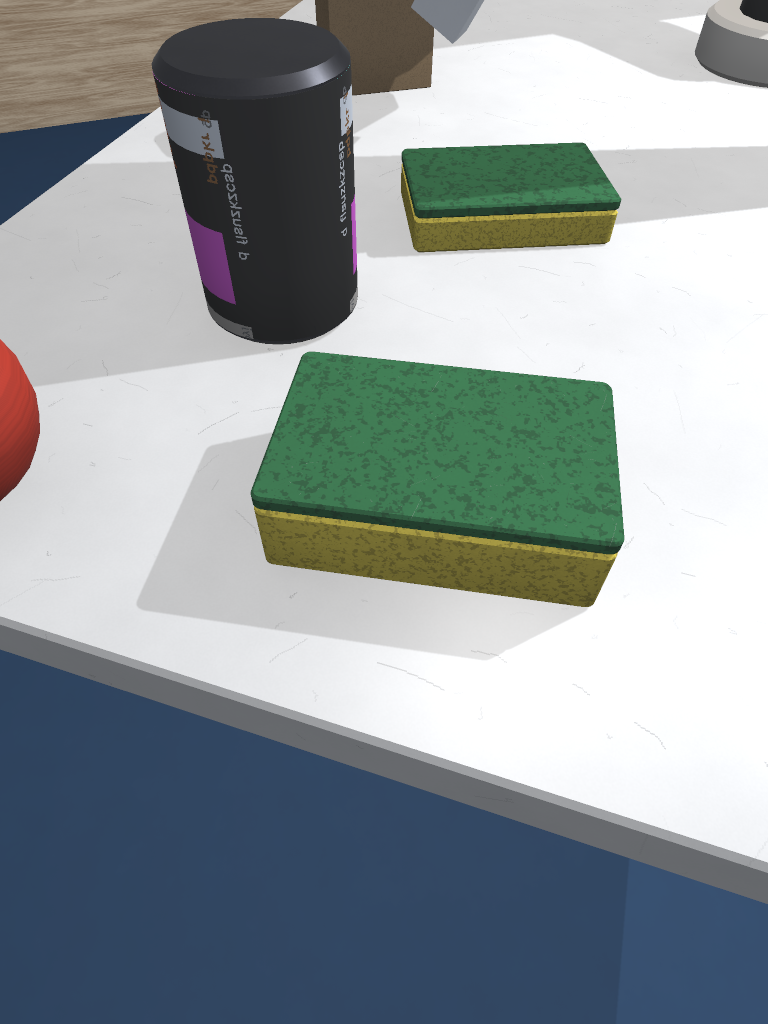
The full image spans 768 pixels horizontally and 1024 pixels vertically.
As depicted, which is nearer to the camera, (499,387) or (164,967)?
(499,387)

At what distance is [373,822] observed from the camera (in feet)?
3.379

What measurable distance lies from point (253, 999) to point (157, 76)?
3.424 ft

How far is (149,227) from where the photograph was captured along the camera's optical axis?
379 millimetres

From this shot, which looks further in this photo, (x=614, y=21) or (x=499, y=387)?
(x=614, y=21)

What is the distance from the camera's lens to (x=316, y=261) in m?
0.282

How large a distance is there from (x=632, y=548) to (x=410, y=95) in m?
0.425

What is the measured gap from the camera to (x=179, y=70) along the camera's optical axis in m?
0.231

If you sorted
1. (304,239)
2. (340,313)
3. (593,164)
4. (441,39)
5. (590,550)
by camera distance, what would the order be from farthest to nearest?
(441,39) → (593,164) → (340,313) → (304,239) → (590,550)

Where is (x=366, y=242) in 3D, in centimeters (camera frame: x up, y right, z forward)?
(15.0, -1.0, 37.0)

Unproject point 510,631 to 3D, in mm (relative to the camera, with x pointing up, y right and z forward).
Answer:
(-39, 41, 218)

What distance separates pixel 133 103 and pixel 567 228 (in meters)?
2.974

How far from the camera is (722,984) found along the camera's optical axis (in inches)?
35.56

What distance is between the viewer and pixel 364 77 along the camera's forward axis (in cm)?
49.3

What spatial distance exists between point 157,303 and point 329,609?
0.654 ft

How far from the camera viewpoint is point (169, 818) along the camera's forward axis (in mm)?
1032

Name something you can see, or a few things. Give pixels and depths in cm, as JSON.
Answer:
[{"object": "sponge", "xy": [506, 197], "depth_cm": 35.0}]

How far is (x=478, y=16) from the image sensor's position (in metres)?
0.622
